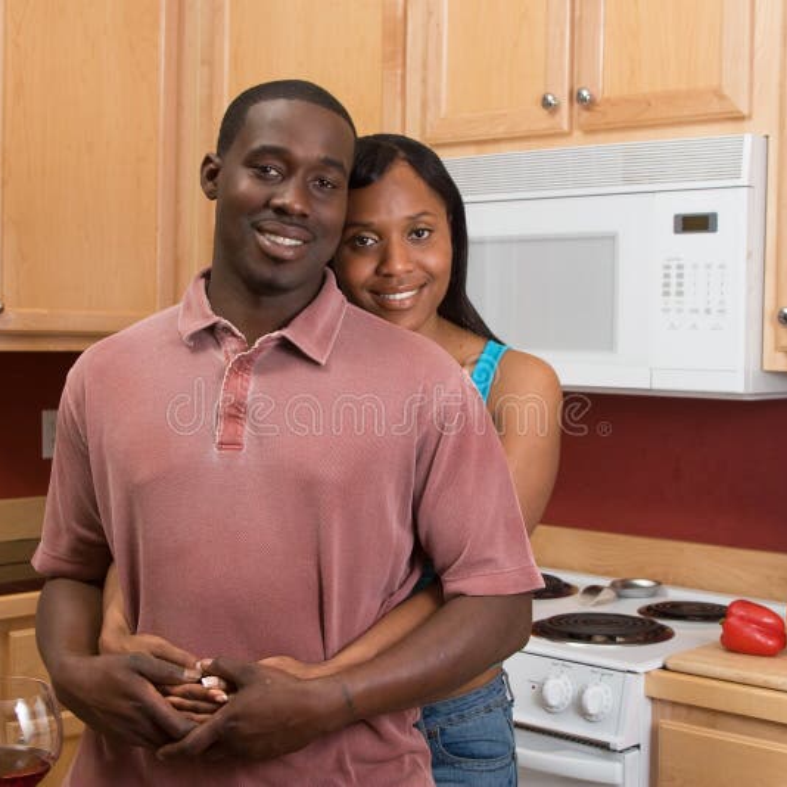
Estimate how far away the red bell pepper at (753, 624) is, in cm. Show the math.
Opposite edges: (719, 637), (786, 637)
Real span ≈ 11.6 cm
Span in the image = 786 - 719 = 67 px
Focal length ≈ 1320 px
Depth = focal length * real span / span in the image = 1320 * 11.6 / 67 = 228.5 cm
